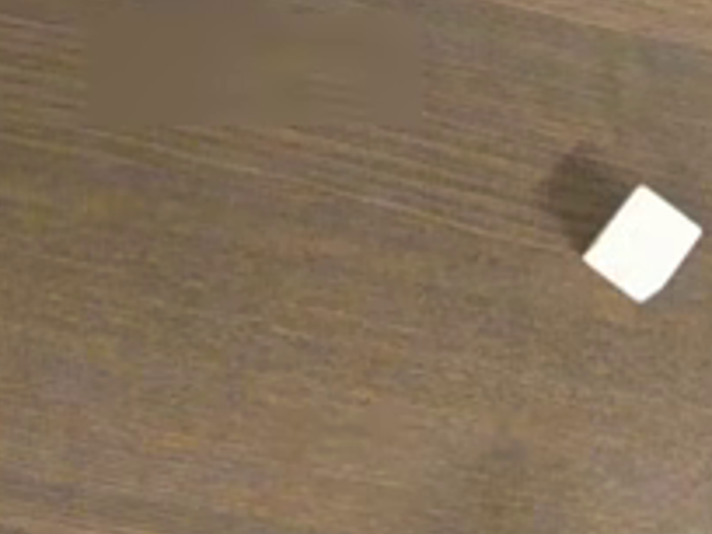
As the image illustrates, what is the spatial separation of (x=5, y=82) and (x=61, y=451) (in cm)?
15.3

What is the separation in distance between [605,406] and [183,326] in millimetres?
171

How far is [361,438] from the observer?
0.443 meters

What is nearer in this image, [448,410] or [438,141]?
[448,410]

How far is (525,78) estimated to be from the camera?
485 millimetres

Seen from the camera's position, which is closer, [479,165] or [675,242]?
[675,242]

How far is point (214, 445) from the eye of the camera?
440 mm

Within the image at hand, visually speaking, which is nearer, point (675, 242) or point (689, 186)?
point (675, 242)

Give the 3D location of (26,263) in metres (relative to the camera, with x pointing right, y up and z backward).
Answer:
(-0.129, 0.001, -0.455)

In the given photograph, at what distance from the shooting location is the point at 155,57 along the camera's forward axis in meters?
0.480

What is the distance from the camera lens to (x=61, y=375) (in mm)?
444

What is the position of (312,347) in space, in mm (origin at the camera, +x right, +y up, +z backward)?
(-17, -32, -451)

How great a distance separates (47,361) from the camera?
44.5 cm

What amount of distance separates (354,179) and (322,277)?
0.143 feet

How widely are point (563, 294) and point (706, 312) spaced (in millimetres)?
61

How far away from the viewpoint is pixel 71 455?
1.432ft

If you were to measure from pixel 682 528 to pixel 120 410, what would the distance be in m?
0.225

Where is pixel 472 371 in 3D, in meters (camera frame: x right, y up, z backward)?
(0.047, -0.042, -0.452)

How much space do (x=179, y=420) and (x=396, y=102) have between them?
15.8 cm

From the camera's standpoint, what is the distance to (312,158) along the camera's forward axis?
0.472 metres

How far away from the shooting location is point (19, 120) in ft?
1.542
